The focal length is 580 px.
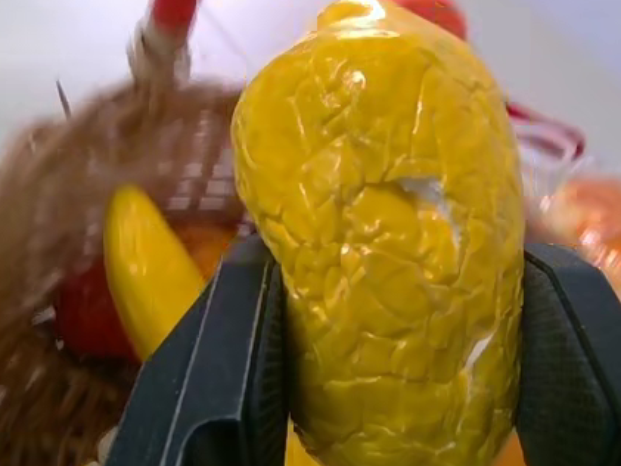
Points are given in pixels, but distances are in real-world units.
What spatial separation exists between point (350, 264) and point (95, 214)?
0.409ft

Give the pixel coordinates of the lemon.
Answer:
(376, 255)

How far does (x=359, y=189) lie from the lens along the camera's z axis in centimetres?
7.4

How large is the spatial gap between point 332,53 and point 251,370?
4.2 centimetres

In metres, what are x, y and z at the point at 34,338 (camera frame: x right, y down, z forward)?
(-0.092, 0.035, 0.197)

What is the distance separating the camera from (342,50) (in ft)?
0.249

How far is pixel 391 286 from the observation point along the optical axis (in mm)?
71

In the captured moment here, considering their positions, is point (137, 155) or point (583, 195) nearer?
point (137, 155)

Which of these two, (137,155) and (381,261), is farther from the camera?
(137,155)

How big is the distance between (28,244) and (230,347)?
0.115m

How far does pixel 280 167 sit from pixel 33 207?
0.099m

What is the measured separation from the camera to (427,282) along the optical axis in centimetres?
7.1

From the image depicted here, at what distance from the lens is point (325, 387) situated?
0.248 ft

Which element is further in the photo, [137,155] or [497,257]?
[137,155]

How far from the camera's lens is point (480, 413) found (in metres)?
0.074

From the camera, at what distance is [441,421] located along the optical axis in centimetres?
7.4

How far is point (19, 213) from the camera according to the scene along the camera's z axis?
0.478 feet

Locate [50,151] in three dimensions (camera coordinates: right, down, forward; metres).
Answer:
(-0.065, -0.021, 0.147)
